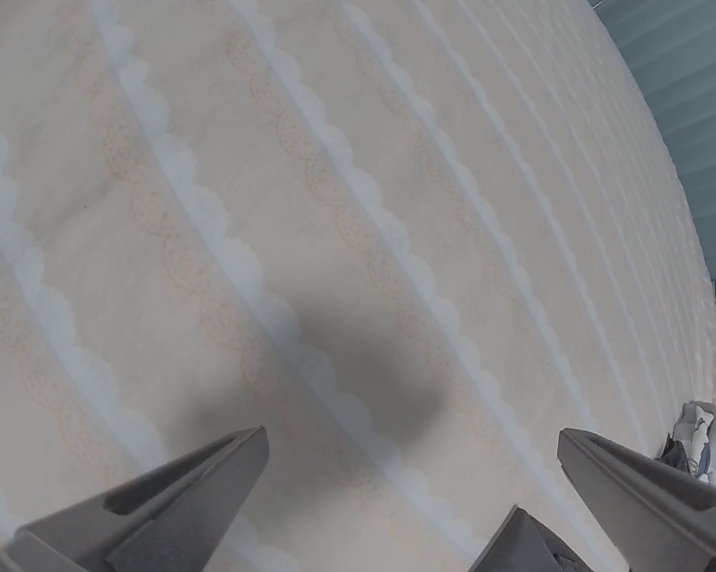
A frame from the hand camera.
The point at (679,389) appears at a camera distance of 15.1 in.
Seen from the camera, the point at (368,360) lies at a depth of 6.1 in.
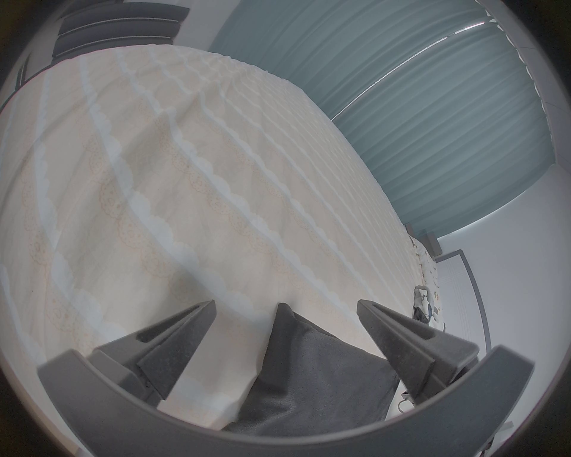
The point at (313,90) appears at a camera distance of 40.8 in.
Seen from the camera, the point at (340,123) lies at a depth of 45.1 in.
